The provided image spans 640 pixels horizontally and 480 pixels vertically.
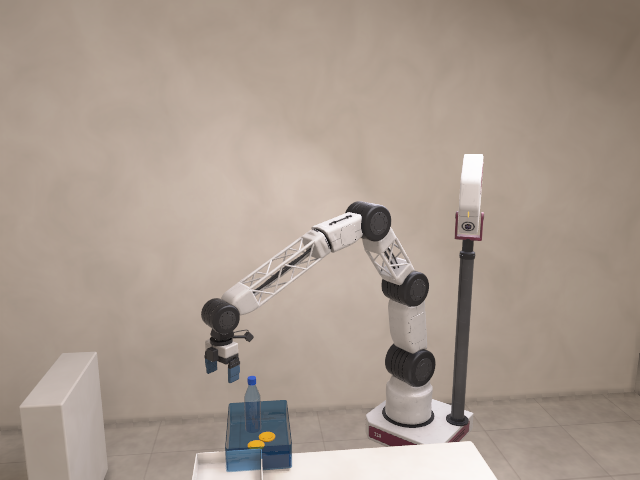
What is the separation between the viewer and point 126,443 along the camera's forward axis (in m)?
3.283

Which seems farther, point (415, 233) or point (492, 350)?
point (492, 350)

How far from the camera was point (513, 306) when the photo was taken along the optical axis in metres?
3.643

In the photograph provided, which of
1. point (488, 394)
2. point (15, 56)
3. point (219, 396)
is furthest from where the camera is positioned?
point (488, 394)

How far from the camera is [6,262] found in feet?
10.497

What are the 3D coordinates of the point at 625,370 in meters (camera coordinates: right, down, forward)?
(2.129, 0.909, 3.853)

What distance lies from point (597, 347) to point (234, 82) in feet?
9.713

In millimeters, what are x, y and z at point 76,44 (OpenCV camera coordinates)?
(-1317, -1058, 2992)

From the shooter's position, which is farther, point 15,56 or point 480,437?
point 480,437

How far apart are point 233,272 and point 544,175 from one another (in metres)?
2.030

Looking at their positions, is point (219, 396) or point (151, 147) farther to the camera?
point (219, 396)

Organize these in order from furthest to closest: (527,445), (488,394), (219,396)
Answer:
(488,394), (219,396), (527,445)

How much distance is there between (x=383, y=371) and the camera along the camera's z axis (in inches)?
143.14

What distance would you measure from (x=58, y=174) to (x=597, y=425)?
358.9cm

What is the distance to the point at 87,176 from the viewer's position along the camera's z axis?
3148mm

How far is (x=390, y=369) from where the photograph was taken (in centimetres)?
223.5

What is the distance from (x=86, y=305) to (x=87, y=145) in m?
0.949

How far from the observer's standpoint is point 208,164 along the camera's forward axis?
3212mm

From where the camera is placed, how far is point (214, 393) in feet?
11.580

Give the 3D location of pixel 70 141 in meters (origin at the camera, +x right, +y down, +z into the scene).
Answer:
(-1.397, -0.552, 3.096)

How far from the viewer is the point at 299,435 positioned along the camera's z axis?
132.54 inches

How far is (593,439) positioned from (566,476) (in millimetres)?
470

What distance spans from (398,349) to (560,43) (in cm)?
223.9
